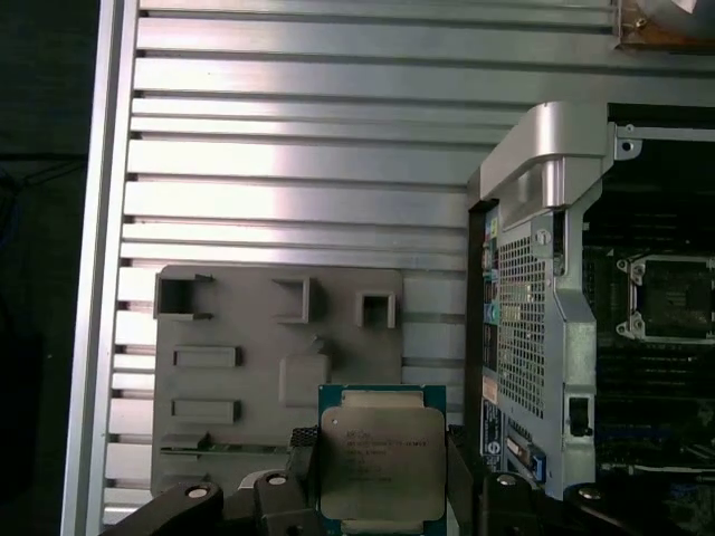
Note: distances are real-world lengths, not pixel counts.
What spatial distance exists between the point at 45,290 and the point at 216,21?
1140 mm

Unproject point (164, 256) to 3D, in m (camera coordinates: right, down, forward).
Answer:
(-0.175, -0.015, 0.406)

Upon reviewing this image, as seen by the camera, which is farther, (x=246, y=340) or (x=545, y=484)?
(x=246, y=340)

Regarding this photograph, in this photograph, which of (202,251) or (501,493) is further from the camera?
(202,251)

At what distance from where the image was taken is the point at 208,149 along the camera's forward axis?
0.41m

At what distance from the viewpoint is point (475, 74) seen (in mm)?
415

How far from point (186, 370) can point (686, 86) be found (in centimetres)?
53.2

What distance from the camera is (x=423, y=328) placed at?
0.40 meters

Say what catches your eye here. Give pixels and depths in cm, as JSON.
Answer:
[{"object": "cpu", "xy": [375, 451], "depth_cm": 15.0}, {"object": "slatted aluminium table", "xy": [313, 145], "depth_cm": 41.2}, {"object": "flat grey moulded fixture plate", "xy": [258, 324], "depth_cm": 39.4}]

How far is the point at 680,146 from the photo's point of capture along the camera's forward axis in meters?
0.25

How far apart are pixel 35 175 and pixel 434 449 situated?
137.6 centimetres

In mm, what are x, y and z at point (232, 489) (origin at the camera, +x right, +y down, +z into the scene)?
(-106, 189, 382)

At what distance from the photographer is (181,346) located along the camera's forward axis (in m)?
0.38

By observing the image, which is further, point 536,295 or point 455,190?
point 455,190

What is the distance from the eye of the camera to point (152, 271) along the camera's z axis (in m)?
0.41

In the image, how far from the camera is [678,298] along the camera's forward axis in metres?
0.38

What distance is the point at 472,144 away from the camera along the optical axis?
41.0 centimetres

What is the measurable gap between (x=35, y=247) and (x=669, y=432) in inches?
58.28
